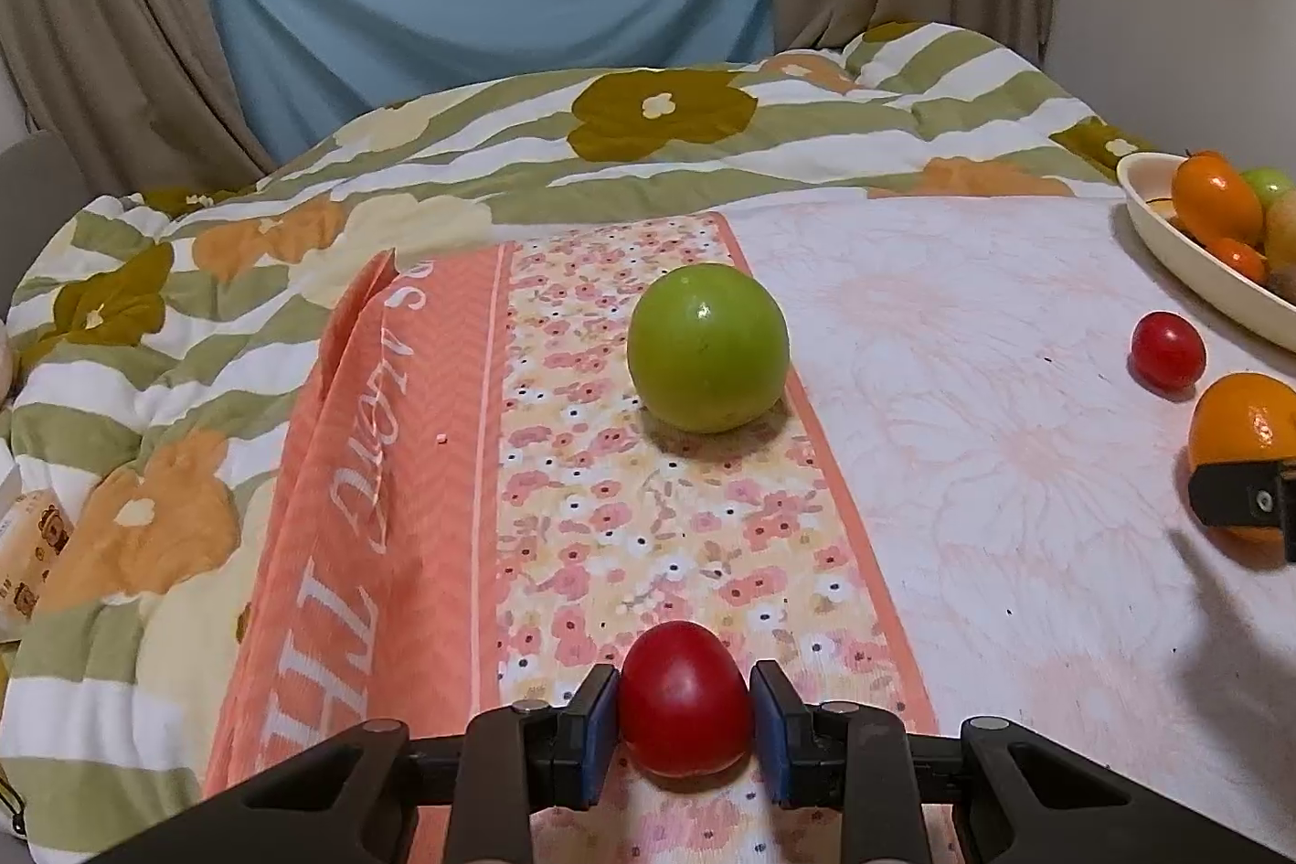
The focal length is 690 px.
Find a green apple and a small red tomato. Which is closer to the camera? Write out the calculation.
Green apple: pixel (707, 346), depth ≈ 19.4 cm
Small red tomato: pixel (685, 698), depth ≈ 13.7 cm
Depths: 13.7 < 19.4
Closer to the camera: small red tomato
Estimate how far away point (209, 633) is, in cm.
41.9
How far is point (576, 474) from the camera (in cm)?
22.0
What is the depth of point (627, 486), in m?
0.215
